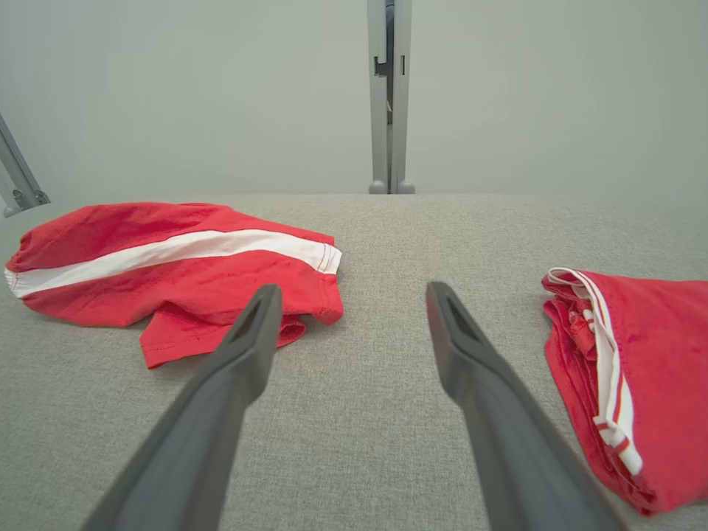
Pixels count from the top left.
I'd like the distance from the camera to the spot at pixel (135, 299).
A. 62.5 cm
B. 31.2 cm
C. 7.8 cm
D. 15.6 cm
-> B
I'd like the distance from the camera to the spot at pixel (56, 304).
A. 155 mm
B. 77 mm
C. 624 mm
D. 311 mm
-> D
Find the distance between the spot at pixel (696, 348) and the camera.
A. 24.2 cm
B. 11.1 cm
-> A
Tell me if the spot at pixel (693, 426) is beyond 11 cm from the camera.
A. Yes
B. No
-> A
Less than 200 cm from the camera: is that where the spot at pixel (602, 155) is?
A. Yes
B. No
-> A
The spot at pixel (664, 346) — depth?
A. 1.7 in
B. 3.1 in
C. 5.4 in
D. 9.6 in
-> D
